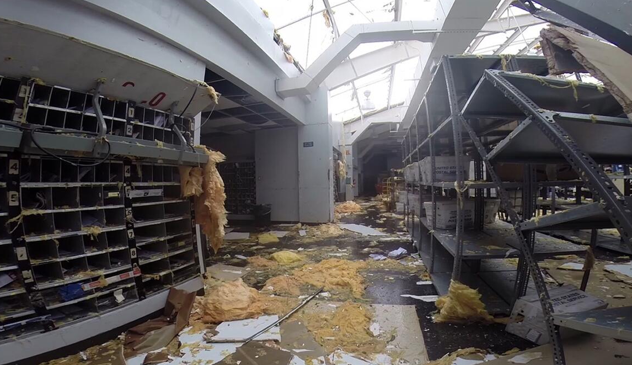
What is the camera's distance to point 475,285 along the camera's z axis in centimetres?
290

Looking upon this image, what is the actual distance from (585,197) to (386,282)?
6.99 metres

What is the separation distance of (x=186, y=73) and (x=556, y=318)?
346 centimetres

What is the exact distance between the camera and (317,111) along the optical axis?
286 inches

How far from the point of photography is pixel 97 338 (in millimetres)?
2052

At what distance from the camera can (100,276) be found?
211 cm

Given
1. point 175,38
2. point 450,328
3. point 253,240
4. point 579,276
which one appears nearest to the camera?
point 450,328

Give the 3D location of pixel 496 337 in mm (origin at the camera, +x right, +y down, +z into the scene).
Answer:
(1291, 1107, 2056)

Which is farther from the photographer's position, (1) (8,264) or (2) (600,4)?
(1) (8,264)

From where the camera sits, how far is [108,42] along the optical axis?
7.43ft

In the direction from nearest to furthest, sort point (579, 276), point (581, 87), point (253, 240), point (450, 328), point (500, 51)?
point (581, 87), point (450, 328), point (579, 276), point (253, 240), point (500, 51)

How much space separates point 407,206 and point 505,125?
126 inches

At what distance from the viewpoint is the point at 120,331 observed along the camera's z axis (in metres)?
2.19

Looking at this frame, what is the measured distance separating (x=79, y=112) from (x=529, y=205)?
331 centimetres

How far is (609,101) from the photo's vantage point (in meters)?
1.87

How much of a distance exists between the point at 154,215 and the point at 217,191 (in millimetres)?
596

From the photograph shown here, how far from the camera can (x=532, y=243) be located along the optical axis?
216 cm

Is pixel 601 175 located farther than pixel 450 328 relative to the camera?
No

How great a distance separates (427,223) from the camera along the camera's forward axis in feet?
12.2

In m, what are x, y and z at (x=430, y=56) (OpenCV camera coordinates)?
(1.90, -2.08, 4.73)

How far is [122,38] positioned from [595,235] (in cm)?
584

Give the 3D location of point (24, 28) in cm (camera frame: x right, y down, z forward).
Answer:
(-155, -82, 152)

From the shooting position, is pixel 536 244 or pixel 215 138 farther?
pixel 215 138
